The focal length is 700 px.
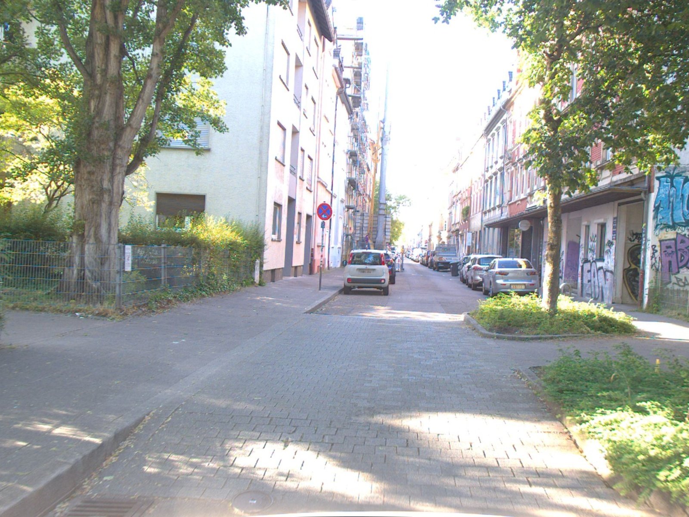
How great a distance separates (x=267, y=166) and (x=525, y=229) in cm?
1808

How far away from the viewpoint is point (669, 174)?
67.2 ft

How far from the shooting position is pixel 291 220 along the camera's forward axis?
30.4 metres

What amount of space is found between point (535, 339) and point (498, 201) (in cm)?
4298

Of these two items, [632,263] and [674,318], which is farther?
[632,263]

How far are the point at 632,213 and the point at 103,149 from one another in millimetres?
17915

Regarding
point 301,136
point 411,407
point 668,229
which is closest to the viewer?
point 411,407

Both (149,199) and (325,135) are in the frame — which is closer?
(149,199)

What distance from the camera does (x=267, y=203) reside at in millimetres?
23486

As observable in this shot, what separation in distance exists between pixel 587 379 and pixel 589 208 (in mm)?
22624

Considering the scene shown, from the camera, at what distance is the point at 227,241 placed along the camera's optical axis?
59.0 ft

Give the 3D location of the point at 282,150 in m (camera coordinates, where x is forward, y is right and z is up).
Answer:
(26.64, -2.38, 3.93)

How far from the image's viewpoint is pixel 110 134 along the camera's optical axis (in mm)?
13167

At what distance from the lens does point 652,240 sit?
67.7 ft

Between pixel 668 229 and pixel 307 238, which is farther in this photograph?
pixel 307 238

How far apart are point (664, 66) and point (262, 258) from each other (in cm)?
1651

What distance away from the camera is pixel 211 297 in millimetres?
16349

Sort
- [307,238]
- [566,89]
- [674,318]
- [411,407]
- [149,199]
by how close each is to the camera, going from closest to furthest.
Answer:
[411,407]
[566,89]
[674,318]
[149,199]
[307,238]

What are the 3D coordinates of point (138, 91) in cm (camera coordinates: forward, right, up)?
(1589, -470, 363)

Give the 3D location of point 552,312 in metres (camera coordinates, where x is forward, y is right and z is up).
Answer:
(14.52, 4.35, -1.08)

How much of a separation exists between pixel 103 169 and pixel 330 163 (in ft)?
102

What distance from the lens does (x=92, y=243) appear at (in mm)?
13427

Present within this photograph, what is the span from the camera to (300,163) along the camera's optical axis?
30.8 metres
